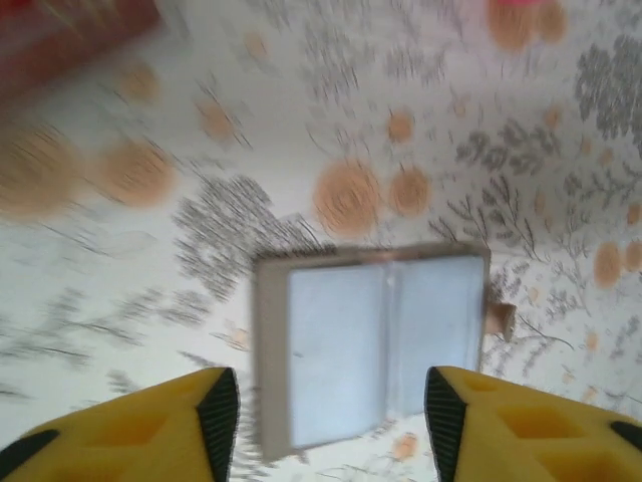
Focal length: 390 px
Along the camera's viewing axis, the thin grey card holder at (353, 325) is 215 millimeters out.
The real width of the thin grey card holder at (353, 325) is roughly 108 millimeters.
